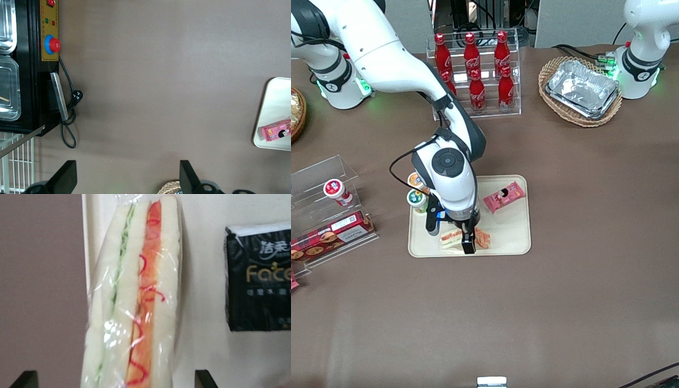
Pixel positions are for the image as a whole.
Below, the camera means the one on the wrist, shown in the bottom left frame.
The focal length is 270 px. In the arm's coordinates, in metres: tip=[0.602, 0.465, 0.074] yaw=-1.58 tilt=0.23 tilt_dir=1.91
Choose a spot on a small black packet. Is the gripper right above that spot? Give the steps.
Small black packet: pixel (269, 275)
Spot straight below the gripper: (118, 372)
Gap right in the picture ≈ 0.089 m
Gap up in the picture ≈ 0.051 m
Picture right, in the arm's axes = (cos(yaw), sin(yaw)) = (cos(-1.58), sin(-1.58)) = (-0.009, -1.000)
Picture up, in the arm's axes = (-sin(yaw), cos(yaw)) = (1.000, -0.009)
Move = gap right × picture right + gap up × picture up = 0.089 × (-0.009, -1.000) + 0.051 × (1.000, -0.009) = (0.050, -0.089) m
New position = tip + move = (0.602, 0.465) + (0.050, -0.089) = (0.652, 0.376) m
Length of the move = √(0.050² + (-0.089)²) = 0.102 m
Lined up (within 0.02 m)? 0.102 ≥ 0.02, so no
